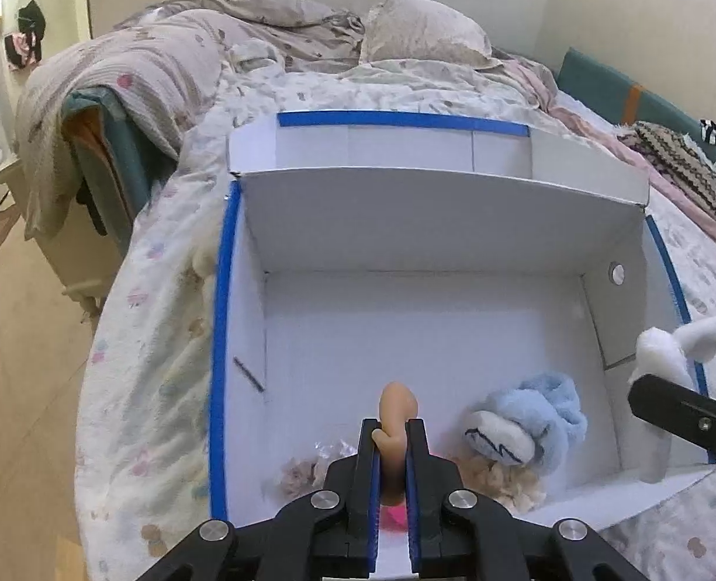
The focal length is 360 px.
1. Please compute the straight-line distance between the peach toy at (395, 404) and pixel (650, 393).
10.2 centimetres
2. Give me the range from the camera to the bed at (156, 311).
32.1 centimetres
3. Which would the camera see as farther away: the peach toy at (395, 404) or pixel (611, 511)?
pixel (611, 511)
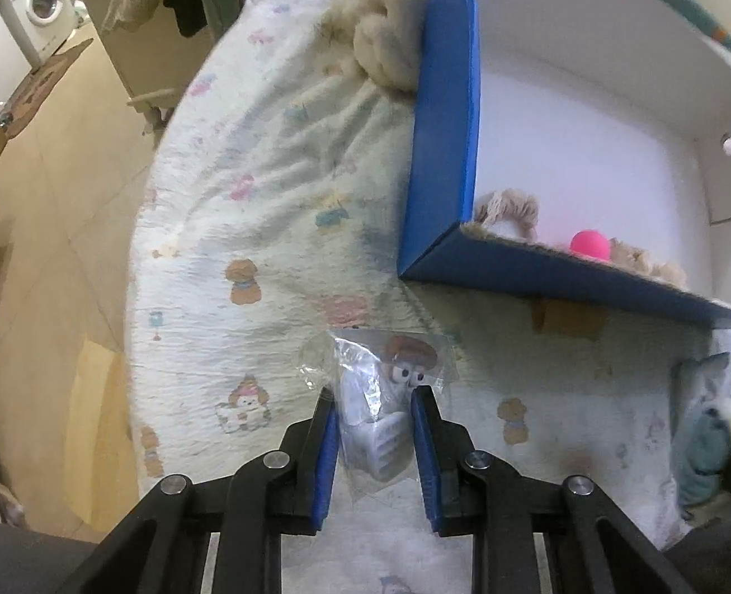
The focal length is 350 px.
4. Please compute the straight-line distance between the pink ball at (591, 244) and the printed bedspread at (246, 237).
21.2 centimetres
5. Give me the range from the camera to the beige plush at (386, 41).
20.5 centimetres
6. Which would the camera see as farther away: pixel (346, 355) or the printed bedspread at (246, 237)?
the printed bedspread at (246, 237)
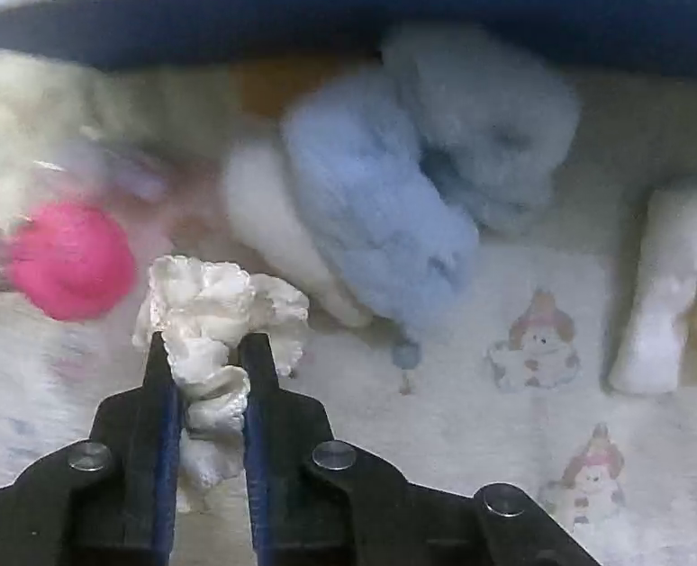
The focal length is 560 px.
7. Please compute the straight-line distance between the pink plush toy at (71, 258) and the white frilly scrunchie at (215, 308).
6.8 centimetres
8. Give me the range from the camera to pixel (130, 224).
20.1 centimetres
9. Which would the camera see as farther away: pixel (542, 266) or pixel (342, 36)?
pixel (542, 266)
